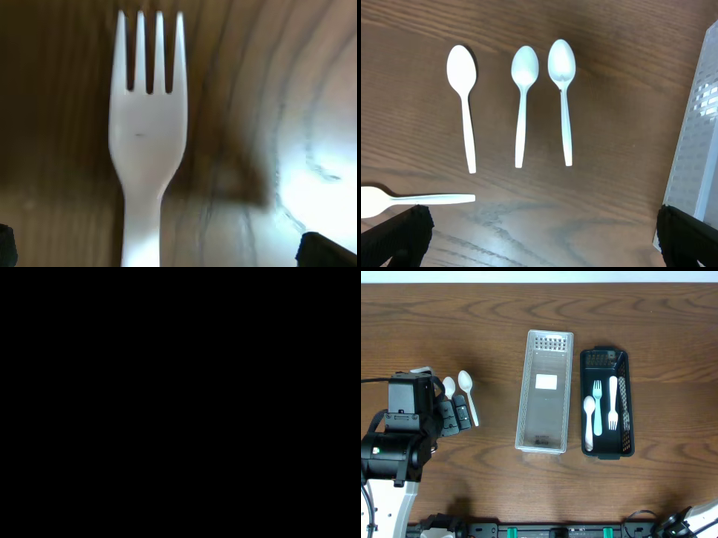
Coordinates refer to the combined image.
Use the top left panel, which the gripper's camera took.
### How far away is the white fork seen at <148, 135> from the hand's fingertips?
~38 mm

